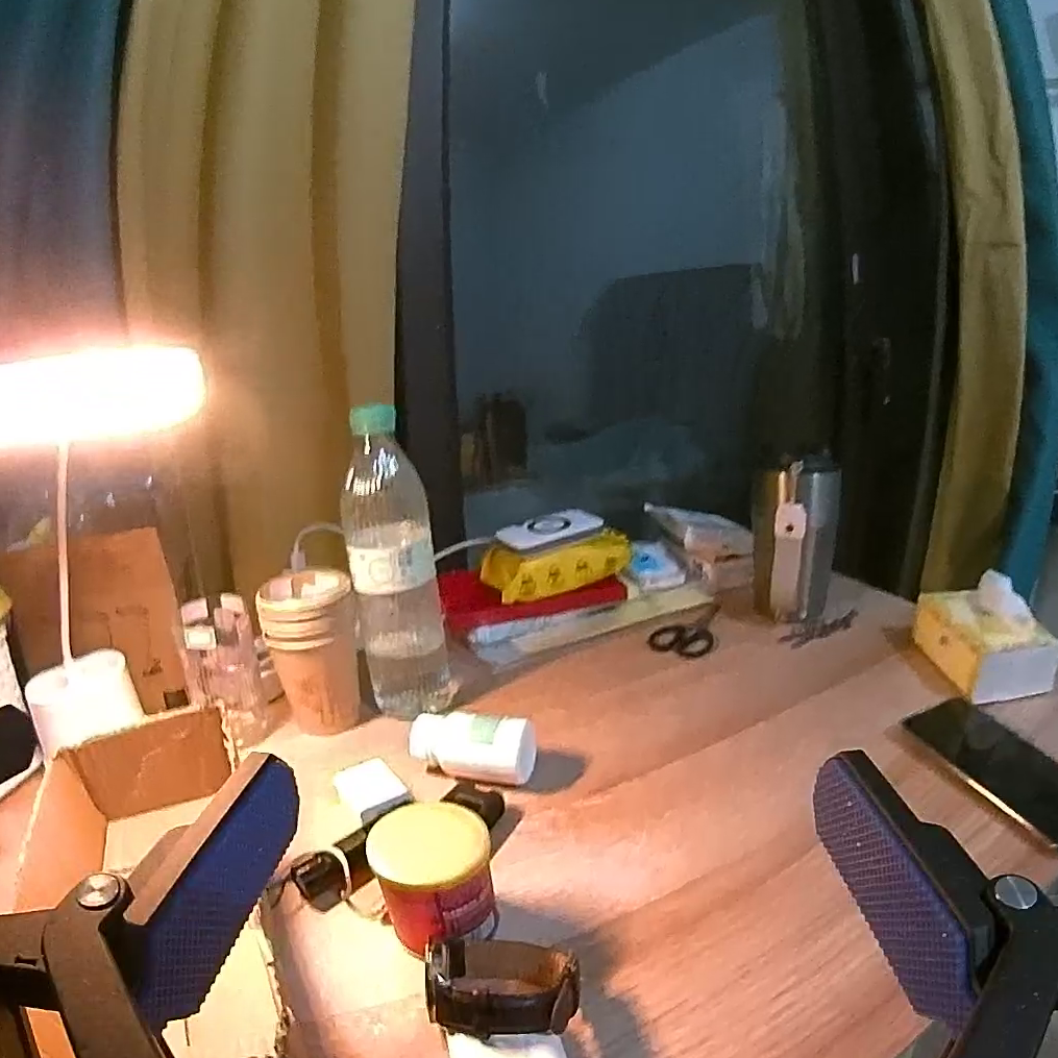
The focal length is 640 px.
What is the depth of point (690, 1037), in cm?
21.5
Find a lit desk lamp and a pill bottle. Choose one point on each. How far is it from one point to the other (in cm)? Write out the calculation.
Lit desk lamp: at (71, 399), depth ≈ 25.4 cm
Pill bottle: at (474, 743), depth ≈ 38.2 cm
Offset in the image plane ≈ 27.9 cm
Depth offset = 38.2 - 25.4 = 12.8 cm
Straight-line distance = √(offset in the image plane² + depth offset²) = √(27.9² + 12.8²) = 30.7 cm
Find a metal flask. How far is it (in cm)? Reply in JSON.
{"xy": [793, 535], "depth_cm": 53.9}
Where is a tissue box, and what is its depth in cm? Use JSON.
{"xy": [982, 642], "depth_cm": 40.9}
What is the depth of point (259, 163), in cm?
43.3
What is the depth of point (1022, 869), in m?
0.261
